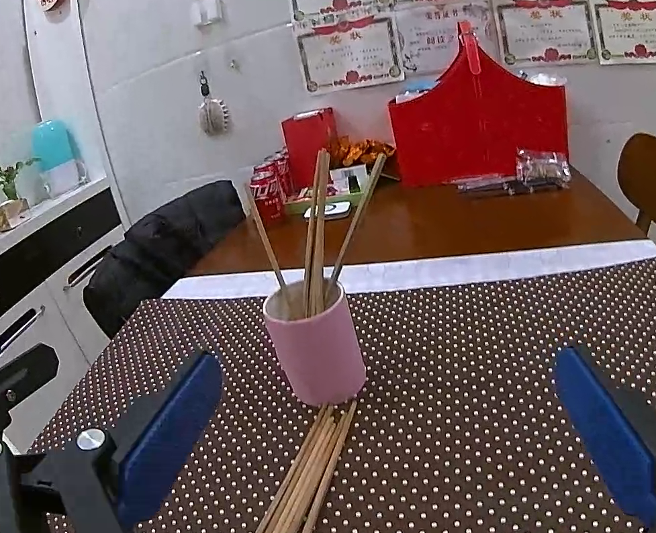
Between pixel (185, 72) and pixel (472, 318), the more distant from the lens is pixel (185, 72).
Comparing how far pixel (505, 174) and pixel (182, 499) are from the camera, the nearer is pixel (182, 499).
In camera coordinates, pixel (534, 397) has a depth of 34 centimetres.
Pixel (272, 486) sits 33 centimetres from the camera.
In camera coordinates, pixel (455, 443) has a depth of 32 centimetres.
